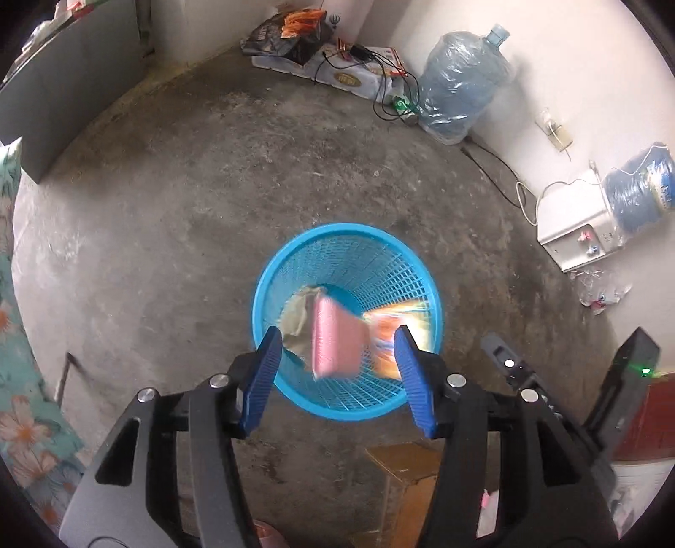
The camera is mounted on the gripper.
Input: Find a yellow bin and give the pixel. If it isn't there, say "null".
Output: null
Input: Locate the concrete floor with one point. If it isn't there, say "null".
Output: (169, 202)
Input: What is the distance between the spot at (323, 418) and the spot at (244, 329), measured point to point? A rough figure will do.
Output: 242 millimeters
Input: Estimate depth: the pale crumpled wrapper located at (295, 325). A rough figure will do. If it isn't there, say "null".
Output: 436 millimeters
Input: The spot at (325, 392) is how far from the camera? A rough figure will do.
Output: 345 millimeters
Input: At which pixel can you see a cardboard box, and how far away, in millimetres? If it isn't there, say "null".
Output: (405, 476), 316 millimeters
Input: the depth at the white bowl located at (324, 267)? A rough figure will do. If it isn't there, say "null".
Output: null
